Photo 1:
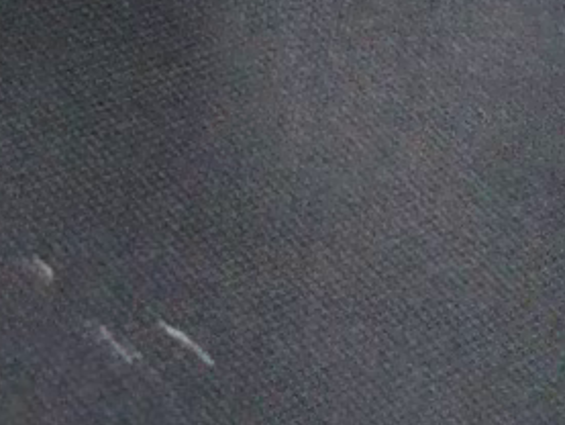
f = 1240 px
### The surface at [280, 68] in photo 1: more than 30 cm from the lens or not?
Nope

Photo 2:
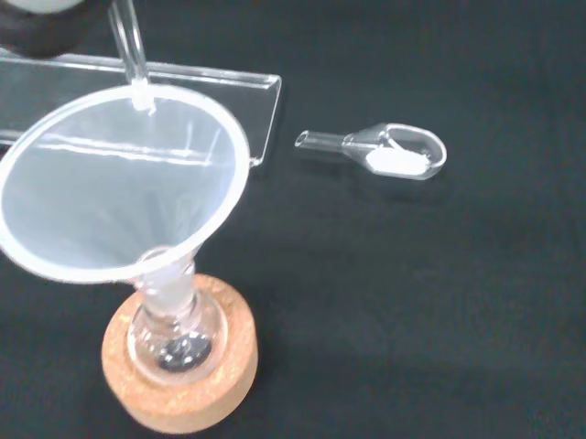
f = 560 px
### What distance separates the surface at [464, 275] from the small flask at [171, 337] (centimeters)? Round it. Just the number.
19

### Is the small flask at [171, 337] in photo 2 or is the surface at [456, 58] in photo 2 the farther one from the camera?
surface at [456, 58] in photo 2

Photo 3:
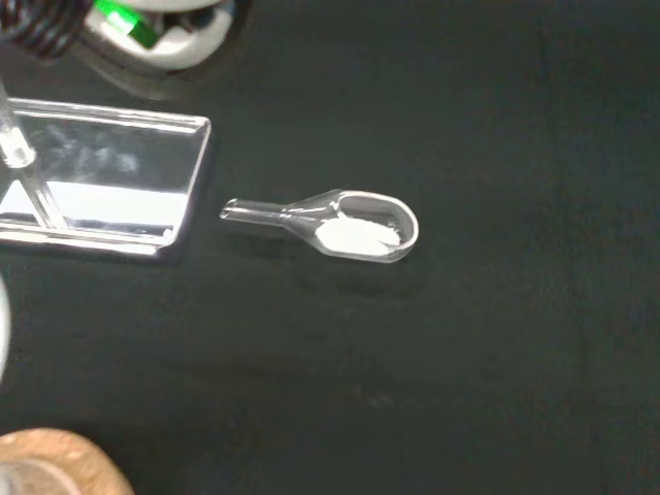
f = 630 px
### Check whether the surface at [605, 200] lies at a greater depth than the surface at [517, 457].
Yep

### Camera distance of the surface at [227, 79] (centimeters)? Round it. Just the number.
42

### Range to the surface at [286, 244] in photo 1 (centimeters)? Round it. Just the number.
12

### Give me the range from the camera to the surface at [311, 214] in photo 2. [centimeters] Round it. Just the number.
38

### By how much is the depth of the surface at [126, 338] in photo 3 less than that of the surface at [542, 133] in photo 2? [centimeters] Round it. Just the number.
12

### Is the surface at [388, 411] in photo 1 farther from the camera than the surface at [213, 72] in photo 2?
Nope

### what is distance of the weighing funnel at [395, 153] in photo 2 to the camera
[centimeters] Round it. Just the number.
40

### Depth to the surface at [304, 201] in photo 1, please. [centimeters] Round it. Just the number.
12

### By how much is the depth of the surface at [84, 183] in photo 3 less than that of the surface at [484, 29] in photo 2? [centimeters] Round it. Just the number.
15

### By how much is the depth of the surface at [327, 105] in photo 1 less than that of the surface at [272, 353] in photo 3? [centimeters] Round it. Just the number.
18

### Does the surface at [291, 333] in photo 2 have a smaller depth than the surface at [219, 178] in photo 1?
Nope

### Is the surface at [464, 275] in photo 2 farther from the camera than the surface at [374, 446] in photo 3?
Yep

